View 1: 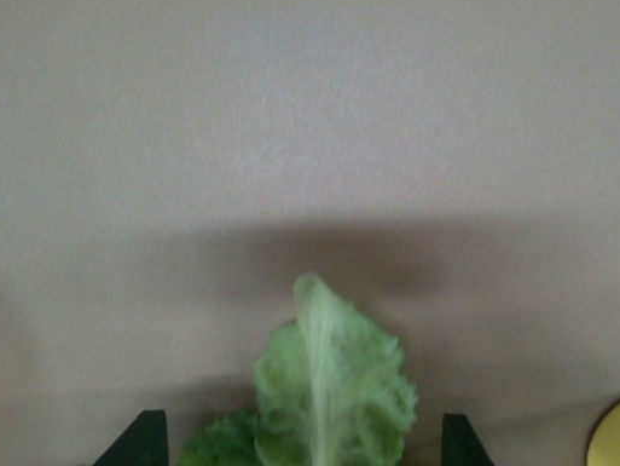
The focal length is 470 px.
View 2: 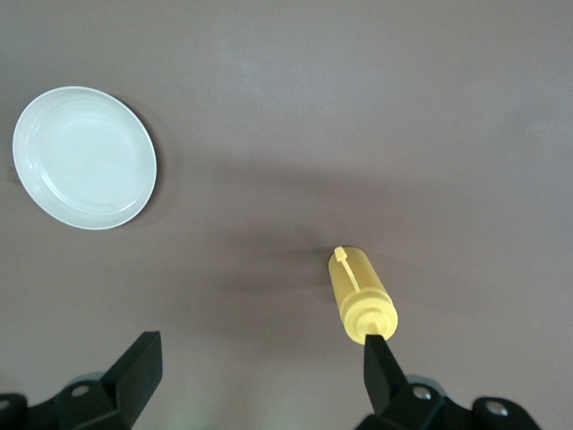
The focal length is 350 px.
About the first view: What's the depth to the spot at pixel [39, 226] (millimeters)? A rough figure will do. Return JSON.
{"estimate_mm": 187}
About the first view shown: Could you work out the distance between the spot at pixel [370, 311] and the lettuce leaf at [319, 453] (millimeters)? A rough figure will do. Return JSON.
{"estimate_mm": 55}
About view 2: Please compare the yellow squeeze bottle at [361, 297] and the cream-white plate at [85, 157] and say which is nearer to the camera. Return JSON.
{"estimate": "yellow squeeze bottle"}
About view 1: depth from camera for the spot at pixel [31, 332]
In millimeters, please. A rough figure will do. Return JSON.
{"estimate_mm": 191}
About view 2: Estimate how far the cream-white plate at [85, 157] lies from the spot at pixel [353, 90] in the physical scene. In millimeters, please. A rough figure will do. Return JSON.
{"estimate_mm": 394}
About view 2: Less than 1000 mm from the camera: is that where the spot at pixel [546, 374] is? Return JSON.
{"estimate": true}
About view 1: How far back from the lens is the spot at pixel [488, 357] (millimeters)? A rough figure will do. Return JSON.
{"estimate_mm": 179}
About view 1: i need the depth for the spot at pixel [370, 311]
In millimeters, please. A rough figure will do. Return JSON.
{"estimate_mm": 181}
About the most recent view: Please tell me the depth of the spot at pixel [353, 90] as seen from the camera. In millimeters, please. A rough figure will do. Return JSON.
{"estimate_mm": 478}
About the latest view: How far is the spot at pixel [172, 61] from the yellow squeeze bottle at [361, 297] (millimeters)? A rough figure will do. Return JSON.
{"estimate_mm": 394}
